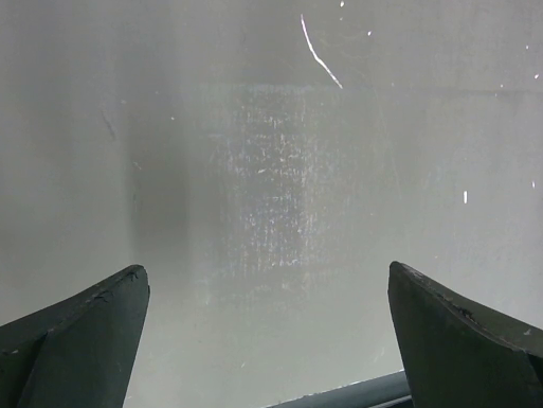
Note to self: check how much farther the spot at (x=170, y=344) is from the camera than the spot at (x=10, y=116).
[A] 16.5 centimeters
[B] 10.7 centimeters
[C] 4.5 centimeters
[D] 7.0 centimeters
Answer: C
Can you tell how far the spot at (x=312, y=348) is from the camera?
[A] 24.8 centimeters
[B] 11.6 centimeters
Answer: A
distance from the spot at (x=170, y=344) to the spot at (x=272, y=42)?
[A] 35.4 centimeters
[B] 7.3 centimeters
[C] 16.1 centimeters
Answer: C
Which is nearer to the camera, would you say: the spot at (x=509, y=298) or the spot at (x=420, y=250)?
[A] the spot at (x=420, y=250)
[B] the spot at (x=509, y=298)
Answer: A
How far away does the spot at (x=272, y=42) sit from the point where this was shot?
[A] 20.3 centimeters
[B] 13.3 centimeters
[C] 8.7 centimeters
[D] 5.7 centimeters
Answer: A
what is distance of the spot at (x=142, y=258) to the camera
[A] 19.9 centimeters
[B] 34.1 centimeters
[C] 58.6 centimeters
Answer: A
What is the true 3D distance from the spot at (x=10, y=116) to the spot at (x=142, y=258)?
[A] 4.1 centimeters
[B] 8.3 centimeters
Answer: B
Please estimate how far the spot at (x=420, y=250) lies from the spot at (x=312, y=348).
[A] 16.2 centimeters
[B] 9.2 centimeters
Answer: B
